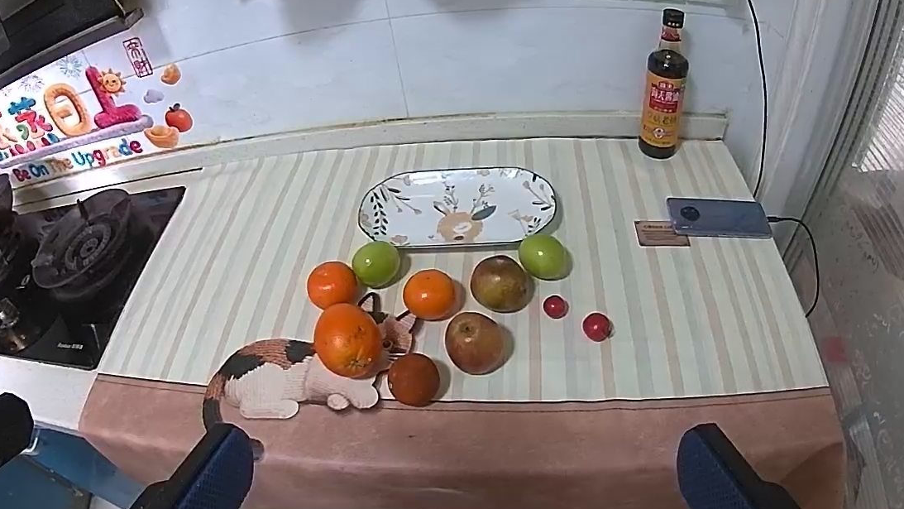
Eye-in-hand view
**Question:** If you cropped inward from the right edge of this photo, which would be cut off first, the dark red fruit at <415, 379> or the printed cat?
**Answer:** The dark red fruit

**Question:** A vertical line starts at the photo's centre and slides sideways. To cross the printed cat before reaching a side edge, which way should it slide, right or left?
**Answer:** Left

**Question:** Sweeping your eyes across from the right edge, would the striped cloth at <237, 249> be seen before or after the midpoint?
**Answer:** After

